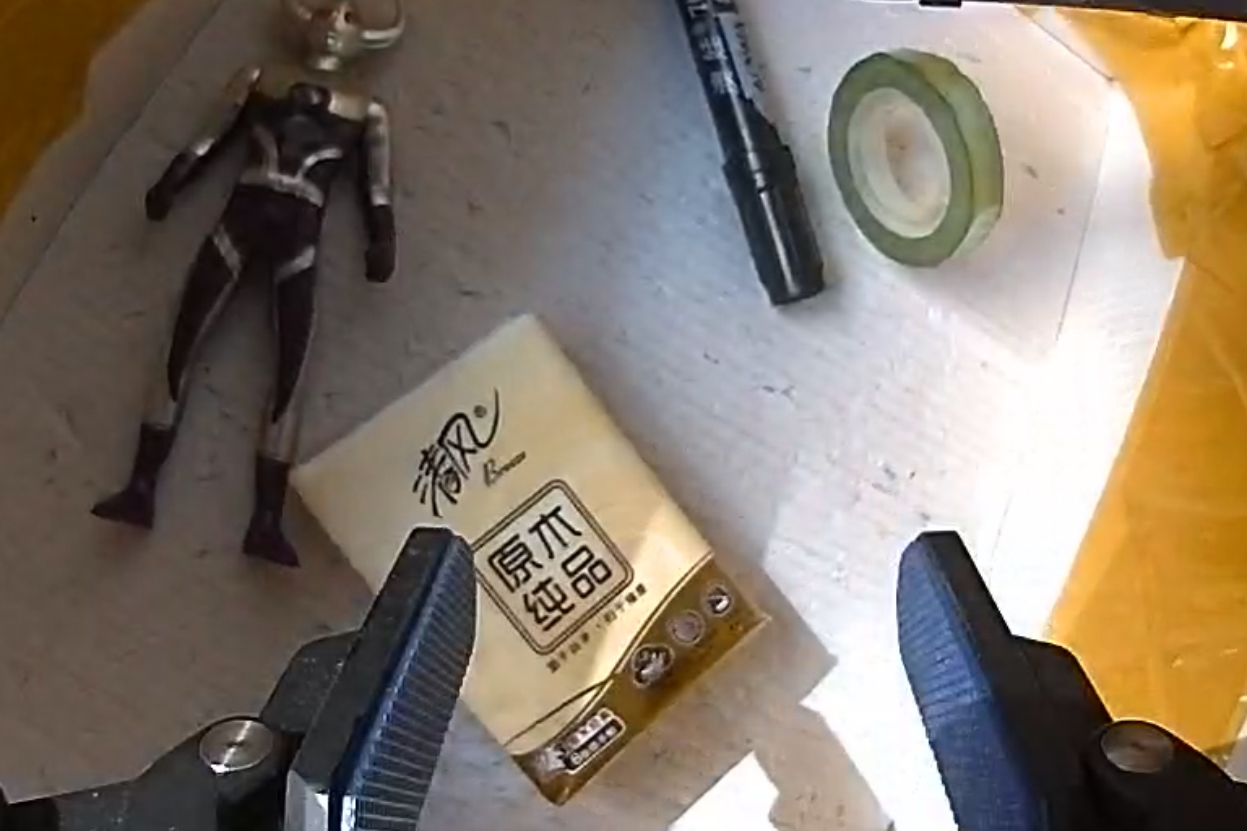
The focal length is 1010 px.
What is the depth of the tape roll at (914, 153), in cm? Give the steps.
Physical size ≈ 4.7 cm
Opposite edges: (885, 52), (945, 261)
Size in pixels = √((945 − 885)² + (261 − 52)²) = 217 px
Distance = focal length × physical size / size in pixels = 1010 × 4.7 / 217 = 21.9 cm
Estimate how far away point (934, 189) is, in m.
0.208
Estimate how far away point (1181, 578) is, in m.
0.172
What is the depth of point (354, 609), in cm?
17.2
